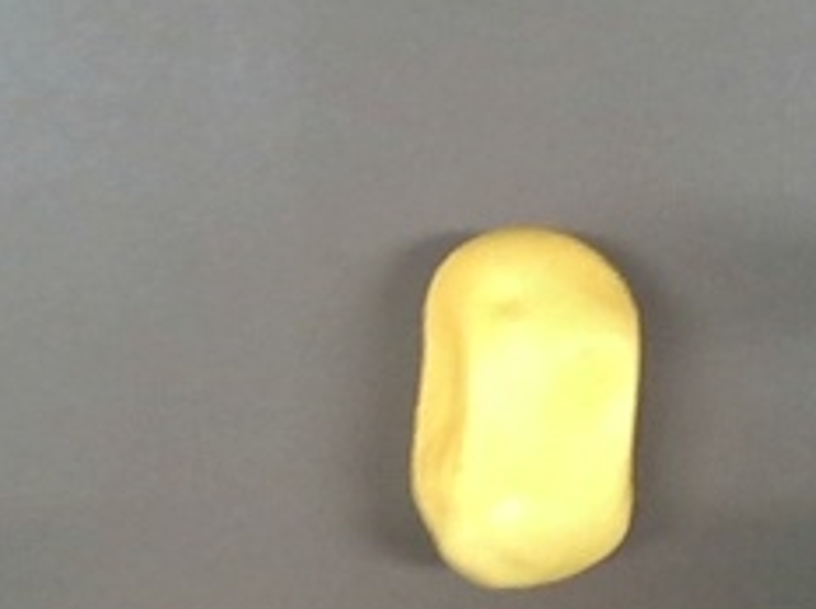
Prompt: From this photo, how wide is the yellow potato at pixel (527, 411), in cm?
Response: 5.3cm

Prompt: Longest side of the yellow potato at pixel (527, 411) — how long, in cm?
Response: 8.8cm

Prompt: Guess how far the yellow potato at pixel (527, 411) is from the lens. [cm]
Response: 32.0cm

